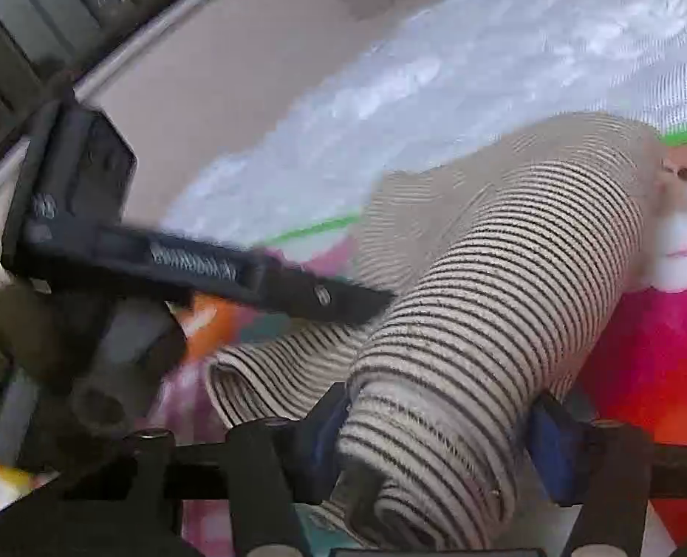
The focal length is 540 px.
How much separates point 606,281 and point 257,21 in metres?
1.534

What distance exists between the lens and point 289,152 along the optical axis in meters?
0.603

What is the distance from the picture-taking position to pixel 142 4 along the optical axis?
4.427ft

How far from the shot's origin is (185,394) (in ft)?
1.221

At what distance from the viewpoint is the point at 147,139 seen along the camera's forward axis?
4.751 feet

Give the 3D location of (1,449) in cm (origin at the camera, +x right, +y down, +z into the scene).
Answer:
(-16.7, 8.0, 21.9)

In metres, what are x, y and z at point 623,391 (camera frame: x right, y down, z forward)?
(0.107, 0.045, 0.191)

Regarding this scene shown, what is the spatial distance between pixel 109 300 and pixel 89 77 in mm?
1382

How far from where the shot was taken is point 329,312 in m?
0.196

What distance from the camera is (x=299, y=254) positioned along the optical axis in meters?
0.407

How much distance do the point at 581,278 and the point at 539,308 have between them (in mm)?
19

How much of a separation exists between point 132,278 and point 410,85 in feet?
1.380

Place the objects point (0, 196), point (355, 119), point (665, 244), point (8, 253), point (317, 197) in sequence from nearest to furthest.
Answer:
point (8, 253) < point (665, 244) < point (317, 197) < point (355, 119) < point (0, 196)

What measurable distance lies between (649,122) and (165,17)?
1.417 metres

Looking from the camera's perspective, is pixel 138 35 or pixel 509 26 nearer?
pixel 509 26

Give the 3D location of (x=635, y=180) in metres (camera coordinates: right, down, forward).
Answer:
(0.095, -0.033, 0.161)

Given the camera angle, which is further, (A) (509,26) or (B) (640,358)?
(A) (509,26)

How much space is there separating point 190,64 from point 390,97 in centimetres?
108.0

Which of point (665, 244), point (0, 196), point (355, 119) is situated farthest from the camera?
point (0, 196)

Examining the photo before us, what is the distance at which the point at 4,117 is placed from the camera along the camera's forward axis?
4.225 ft

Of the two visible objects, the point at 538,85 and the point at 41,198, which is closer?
the point at 41,198

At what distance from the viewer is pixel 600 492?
0.223ft

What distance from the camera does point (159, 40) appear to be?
54.09 inches
